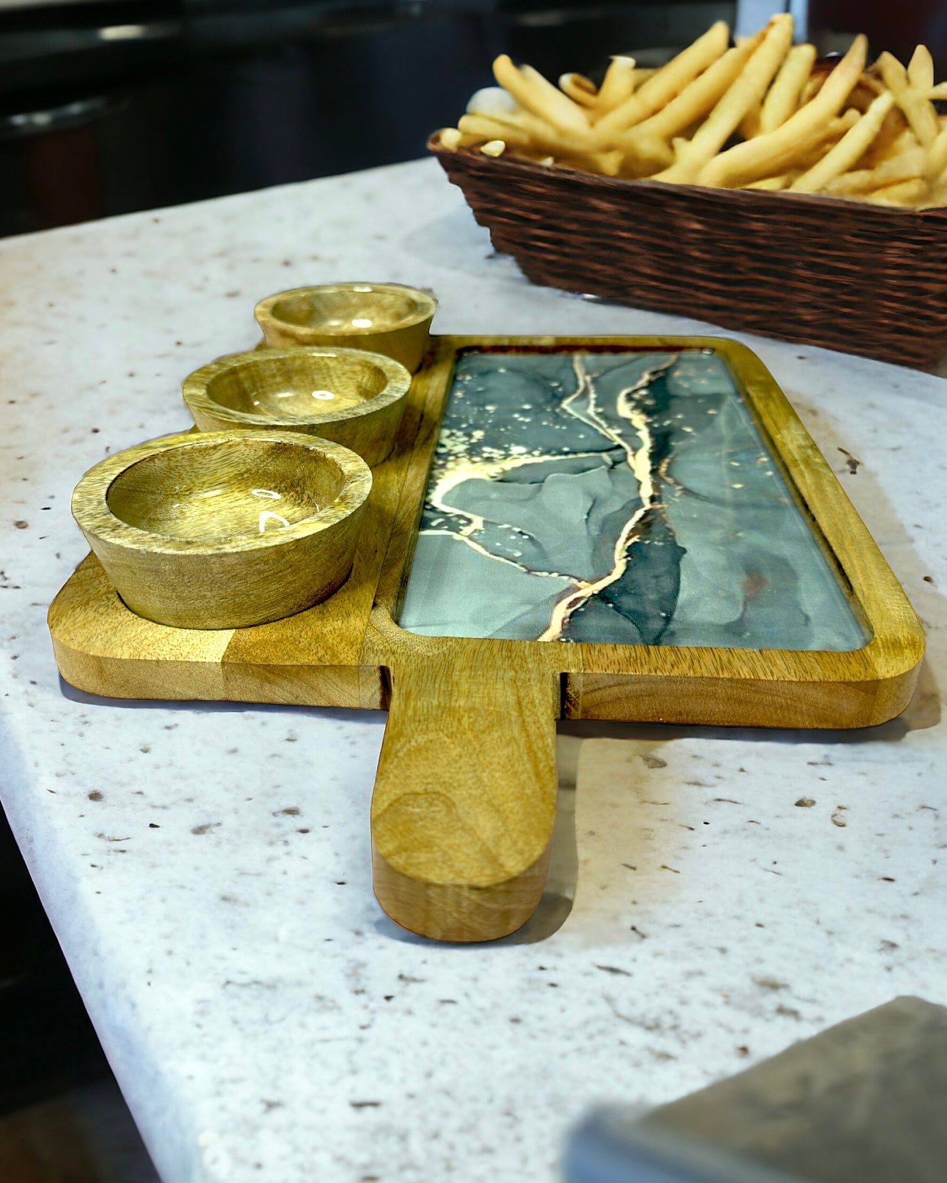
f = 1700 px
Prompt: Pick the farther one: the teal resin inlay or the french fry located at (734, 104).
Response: The farther one is the french fry.

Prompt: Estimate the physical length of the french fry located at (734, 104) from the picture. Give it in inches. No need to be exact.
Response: Approximately 3 inches.

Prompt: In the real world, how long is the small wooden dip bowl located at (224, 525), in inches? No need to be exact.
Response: 3 inches, roughly.

